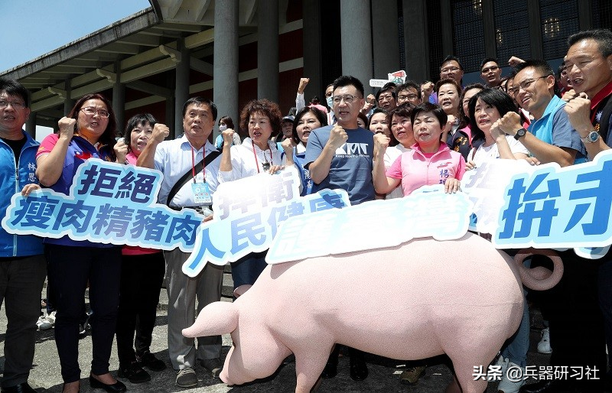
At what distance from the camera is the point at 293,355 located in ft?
13.2

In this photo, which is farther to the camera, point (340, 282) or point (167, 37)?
point (167, 37)

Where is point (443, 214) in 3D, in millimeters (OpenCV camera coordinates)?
(749, 98, 2391)

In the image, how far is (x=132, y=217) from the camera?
345 centimetres

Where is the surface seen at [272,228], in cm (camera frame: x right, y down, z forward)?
(-23, 22, 302)

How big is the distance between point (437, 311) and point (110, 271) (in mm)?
2442

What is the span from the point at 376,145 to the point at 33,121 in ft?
86.8

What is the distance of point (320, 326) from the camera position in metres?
2.39

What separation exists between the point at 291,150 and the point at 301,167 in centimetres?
34

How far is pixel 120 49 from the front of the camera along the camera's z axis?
16.8 metres

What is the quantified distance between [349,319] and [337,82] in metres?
1.83

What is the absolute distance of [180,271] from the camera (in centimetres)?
365

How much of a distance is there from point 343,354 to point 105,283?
2.19m

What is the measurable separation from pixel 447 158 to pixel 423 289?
1.33 m

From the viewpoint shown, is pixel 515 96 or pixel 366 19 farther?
pixel 366 19

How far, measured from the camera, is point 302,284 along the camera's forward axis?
2.42 meters

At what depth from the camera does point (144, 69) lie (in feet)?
57.9

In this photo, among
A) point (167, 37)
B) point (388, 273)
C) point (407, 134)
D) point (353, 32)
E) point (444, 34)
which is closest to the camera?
point (388, 273)

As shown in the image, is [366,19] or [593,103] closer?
[593,103]

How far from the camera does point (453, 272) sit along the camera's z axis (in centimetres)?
219

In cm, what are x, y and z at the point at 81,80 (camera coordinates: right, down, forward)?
(-1025, -529, 2000)

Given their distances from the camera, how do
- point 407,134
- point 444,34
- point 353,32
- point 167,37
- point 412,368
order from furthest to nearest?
1. point 167,37
2. point 444,34
3. point 353,32
4. point 407,134
5. point 412,368

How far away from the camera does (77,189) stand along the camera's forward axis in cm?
327
